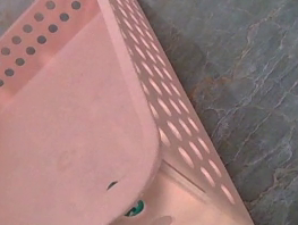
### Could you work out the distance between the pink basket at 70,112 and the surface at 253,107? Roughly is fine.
16 centimeters

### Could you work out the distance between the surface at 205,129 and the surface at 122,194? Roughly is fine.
11 centimeters

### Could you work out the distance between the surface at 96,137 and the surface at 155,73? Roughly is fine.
10 centimeters

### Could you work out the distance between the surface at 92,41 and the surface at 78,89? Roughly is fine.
5 centimeters

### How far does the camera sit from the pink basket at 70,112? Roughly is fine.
33 centimeters

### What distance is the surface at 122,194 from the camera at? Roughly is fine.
12 centimeters

